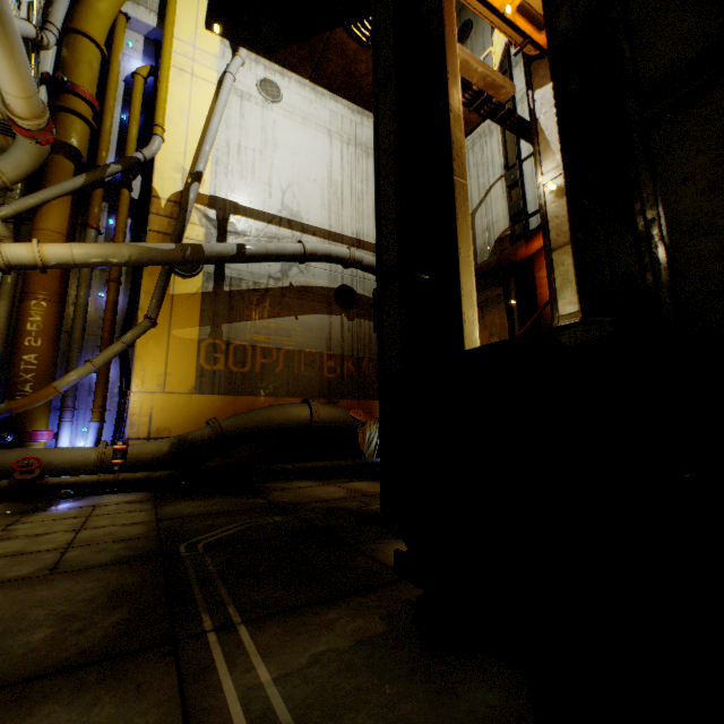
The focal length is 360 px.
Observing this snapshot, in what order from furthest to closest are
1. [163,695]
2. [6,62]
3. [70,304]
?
1. [70,304]
2. [6,62]
3. [163,695]

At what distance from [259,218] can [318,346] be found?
13.4ft

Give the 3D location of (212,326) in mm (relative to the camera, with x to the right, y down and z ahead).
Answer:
(-3892, -925, 9398)

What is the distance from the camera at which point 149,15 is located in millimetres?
9914

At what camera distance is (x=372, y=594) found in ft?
7.72

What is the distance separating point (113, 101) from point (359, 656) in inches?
496

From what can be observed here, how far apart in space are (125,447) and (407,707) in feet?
23.4

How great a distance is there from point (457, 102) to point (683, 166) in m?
3.35

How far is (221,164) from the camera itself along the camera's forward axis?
10.2 metres

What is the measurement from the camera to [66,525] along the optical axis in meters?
4.20

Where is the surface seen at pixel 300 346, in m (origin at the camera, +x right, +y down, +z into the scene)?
(-1.80, -0.45, 10.55)

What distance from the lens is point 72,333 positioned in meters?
7.95

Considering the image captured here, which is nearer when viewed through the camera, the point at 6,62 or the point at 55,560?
the point at 55,560

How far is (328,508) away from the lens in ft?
16.2

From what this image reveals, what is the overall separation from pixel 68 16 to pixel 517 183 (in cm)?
1289

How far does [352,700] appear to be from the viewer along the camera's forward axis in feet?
4.69

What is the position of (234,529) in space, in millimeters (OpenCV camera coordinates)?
(-1379, 1821, 3924)

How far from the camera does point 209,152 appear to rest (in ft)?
31.6

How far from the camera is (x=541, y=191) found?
741 cm

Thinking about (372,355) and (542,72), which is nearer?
(542,72)

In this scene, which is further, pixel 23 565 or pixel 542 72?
pixel 542 72

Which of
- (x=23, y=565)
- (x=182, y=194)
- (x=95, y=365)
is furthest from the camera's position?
(x=182, y=194)

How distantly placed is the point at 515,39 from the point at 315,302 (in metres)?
7.45
